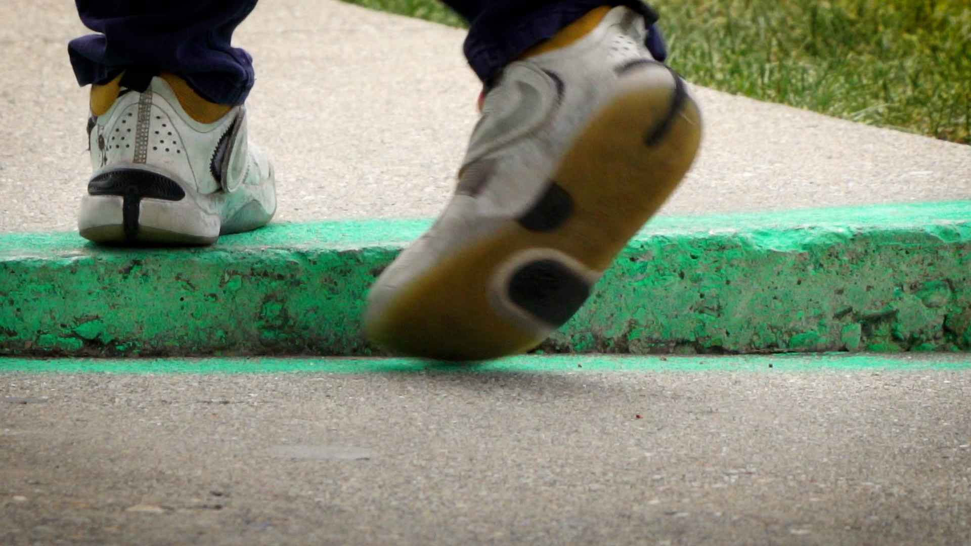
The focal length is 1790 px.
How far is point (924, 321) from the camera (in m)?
1.278
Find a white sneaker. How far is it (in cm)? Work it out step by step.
Pixel: (543, 199)
Opposite edges: (414, 354), (651, 59)
Size in the image = sqrt((651 - 414)^2 + (354 - 59)^2) = 378 px
True size ≈ 23.6 cm
Distance from the camera = focal length * true size / size in the image = 1790 * 23.6 / 378 = 111.8 cm
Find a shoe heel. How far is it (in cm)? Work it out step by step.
Pixel: (143, 211)
Opposite edges: (81, 201), (218, 223)
Size in the image = sqrt((218 - 81)^2 + (223 - 201)^2) = 139 px
True size ≈ 9.6 cm
Distance from the camera = focal length * true size / size in the image = 1790 * 9.6 / 139 = 123.6 cm
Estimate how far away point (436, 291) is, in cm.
111.4
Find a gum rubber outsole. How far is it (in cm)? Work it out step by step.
Pixel: (586, 236)
Opposite edges: (397, 353), (697, 108)
Size in the image = sqrt((697 - 397)^2 + (353 - 108)^2) = 387 px
True size ≈ 24.1 cm
Distance from the camera = focal length * true size / size in the image = 1790 * 24.1 / 387 = 111.5 cm
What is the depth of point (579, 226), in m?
1.110
